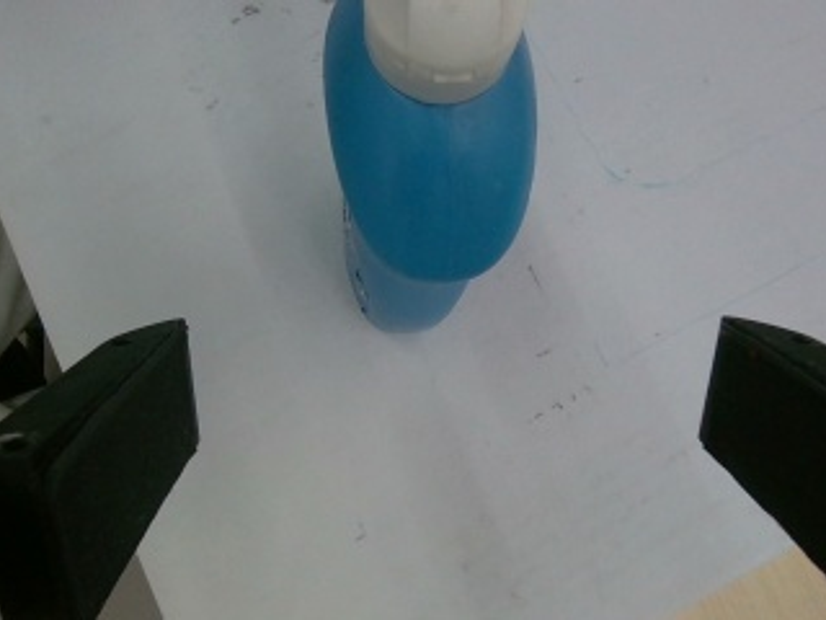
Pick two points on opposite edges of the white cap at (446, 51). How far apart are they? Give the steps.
Actual span ≈ 2.9 cm
Edge pixels: (370, 51), (512, 51)
Apparent span = 512 - 370 = 142 px
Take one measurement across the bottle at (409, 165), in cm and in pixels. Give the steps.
Actual span ≈ 4.8 cm
Edge pixels: (336, 165), (533, 165)
Apparent span = 533 - 336 = 197 px
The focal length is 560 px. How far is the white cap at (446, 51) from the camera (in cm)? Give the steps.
Depth = focal length * actual span / apparent span = 560 * 2.9 / 142 = 11.4 cm
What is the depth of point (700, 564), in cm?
28.0
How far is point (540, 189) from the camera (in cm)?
30.5
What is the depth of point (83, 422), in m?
0.067
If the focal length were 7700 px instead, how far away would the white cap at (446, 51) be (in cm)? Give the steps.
Depth = focal length * actual span / apparent span = 7700 * 2.9 / 142 = 157.3 cm
